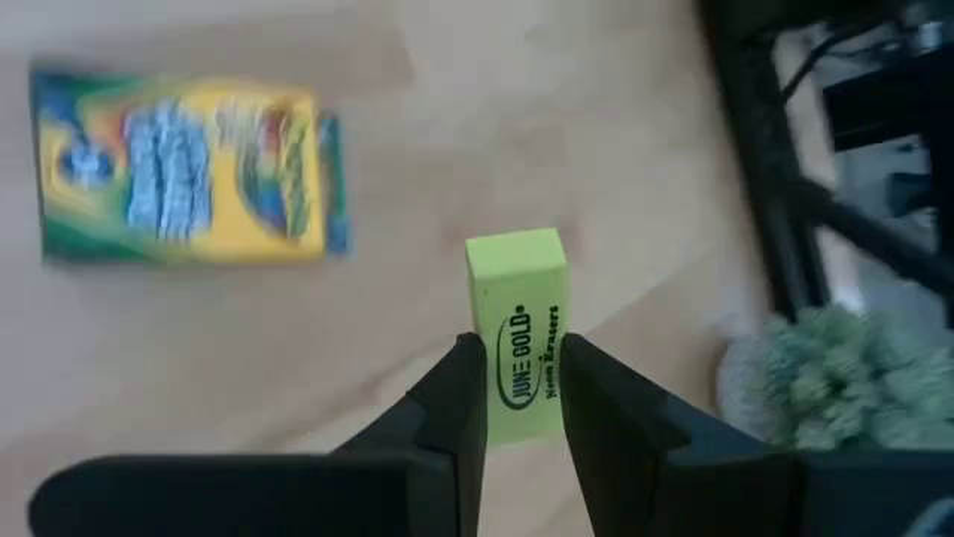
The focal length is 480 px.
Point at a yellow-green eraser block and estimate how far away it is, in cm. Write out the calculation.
Pixel: (517, 270)
Edges: (484, 340), (564, 332)
Size in pixels = sqrt((564 - 484)^2 + (340 - 332)^2) = 80 px
True size ≈ 1.7 cm
Distance from the camera = focal length * true size / size in pixels = 480 * 1.7 / 80 = 10.2 cm
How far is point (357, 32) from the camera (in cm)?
25.6
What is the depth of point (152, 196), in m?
0.183
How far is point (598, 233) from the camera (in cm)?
34.2
